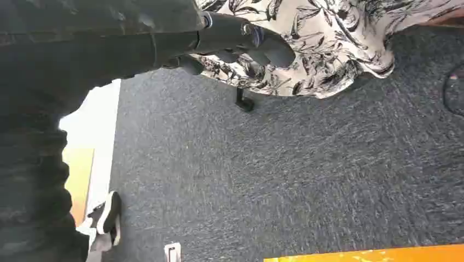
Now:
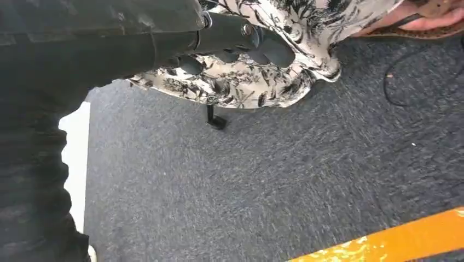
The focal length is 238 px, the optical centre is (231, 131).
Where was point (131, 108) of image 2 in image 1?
[161, 77]
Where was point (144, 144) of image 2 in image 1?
[170, 115]
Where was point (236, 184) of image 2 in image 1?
[257, 169]
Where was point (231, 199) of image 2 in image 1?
[250, 184]
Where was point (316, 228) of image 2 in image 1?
[336, 229]
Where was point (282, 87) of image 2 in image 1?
[322, 77]
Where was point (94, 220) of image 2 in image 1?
[119, 180]
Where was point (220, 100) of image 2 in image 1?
[253, 85]
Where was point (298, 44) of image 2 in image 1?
[351, 32]
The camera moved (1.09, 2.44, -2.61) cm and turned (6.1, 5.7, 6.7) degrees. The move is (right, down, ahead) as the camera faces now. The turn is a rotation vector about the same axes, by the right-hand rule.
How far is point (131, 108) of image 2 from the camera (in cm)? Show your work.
In image 1: (161, 77)
Lens distortion: small
Corrected for the turn = (161, 77) rotated by (-6.1, -5.7, -6.7) degrees = (131, 112)
Disparity in y = 112 - 108 = 4 px, too small to triangulate
Estimated depth ~ 143.5 cm
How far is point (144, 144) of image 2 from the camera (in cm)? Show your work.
In image 1: (170, 115)
Lens distortion: small
Corrected for the turn = (170, 115) rotated by (-6.1, -5.7, -6.7) degrees = (144, 149)
Disparity in y = 149 - 144 = 5 px, too small to triangulate
Estimated depth ~ 123.3 cm
